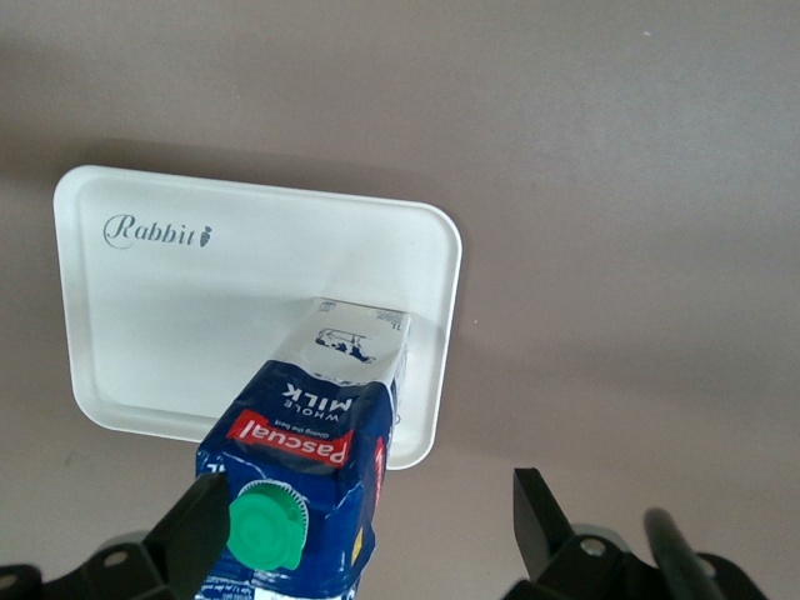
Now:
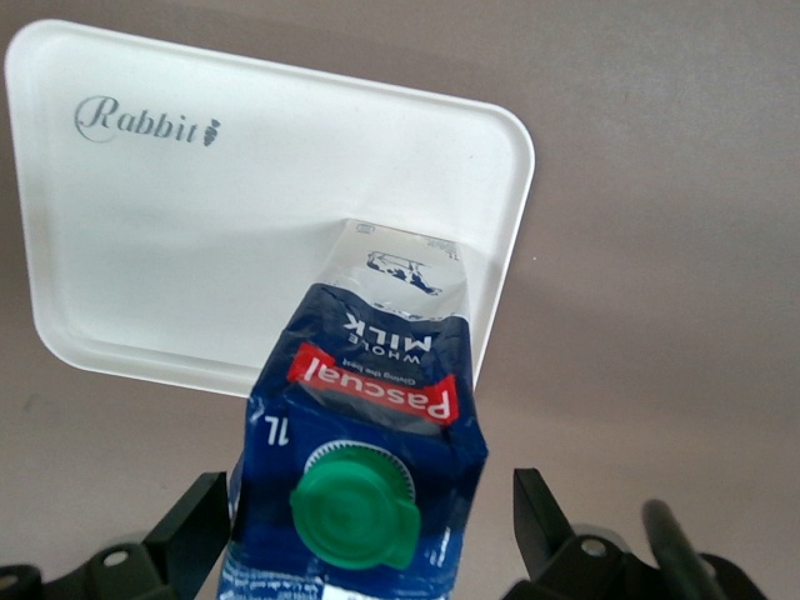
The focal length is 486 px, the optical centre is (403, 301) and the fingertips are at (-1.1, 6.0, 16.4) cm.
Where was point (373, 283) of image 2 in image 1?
[317, 356]
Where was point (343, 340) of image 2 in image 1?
[278, 405]
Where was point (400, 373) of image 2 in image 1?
[319, 428]
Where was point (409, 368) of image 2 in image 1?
[328, 424]
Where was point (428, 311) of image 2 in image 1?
[357, 377]
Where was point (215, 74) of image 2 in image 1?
[206, 193]
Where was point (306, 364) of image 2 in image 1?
[244, 425]
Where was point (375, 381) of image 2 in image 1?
[296, 436]
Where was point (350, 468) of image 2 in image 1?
[260, 499]
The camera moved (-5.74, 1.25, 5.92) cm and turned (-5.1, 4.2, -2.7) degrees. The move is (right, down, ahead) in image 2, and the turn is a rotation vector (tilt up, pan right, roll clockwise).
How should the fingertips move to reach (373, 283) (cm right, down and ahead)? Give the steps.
Match in image 1: (317, 356)
Lens distortion: small
Corrected for the turn = (317, 356) rotated by (5.1, -4.2, 2.7) degrees = (279, 308)
Parallax in x = 279 - 373 = -94 px
Pixels from centre = 279 - 403 = -124 px
Depth = (focal length * move right - pixels from centre * move ahead) / parallax = (486 * (-5.74) - (-124) * 5.92) / (-94) = (-2789.64 - (-734.08)) / (-94) = -2055.56 / (-94) = 21.9 cm
Right of the camera = (x - centre x) * depth / focal length = (373 - 403) * 21.9 / 486 = -1.4 cm
Down from the camera = (y - centre y) * depth / focal length = (283 - 301) * 21.9 / 486 = -0.8 cm
Offset = (right, down, depth) - fingertips = (-1.4, -0.8, 21.9) - (-1.1, 6.0, 16.4) = (-0.3, -6.8, 5.5) cm
Would closing now pinch that exact spot? no
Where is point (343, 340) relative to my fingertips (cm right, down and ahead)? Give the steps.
Match in image 1: (278, 405)
Lens distortion: small
Corrected for the turn = (278, 405) rotated by (5.1, -4.2, 2.7) degrees = (238, 355)
Parallax in x = 238 - 343 = -105 px
Pixels from centre = 238 - 403 = -165 px
Depth = (focal length * move right - pixels from centre * move ahead) / parallax = (486 * (-5.74) - (-165) * 5.92) / (-105) = (-2789.64 - (-976.8)) / (-105) = -1812.84 / (-105) = 17.3 cm
Right of the camera = (x - centre x) * depth / focal length = (343 - 403) * 17.3 / 486 = -2.1 cm
Down from the camera = (y - centre y) * depth / focal length = (340 - 301) * 17.3 / 486 = 1.4 cm
Offset = (right, down, depth) - fingertips = (-2.1, 1.4, 17.3) - (-1.1, 6.0, 16.4) = (-1.0, -4.6, 0.9) cm
Would closing now pinch that exact spot? no
